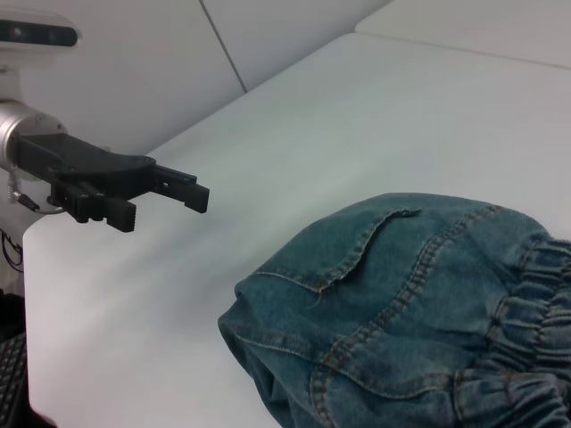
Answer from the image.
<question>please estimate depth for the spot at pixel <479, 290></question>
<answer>The spot at pixel <479, 290> sits about 35.0 cm away.</answer>
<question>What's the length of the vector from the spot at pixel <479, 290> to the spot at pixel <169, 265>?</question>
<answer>About 32.1 cm, straight-line.</answer>
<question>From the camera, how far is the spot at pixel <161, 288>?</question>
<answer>That's 53.0 cm.</answer>
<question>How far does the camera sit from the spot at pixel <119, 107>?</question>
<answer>Roughly 78.8 cm from the viewpoint.</answer>
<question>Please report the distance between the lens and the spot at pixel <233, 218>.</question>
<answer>57.8 cm, roughly.</answer>
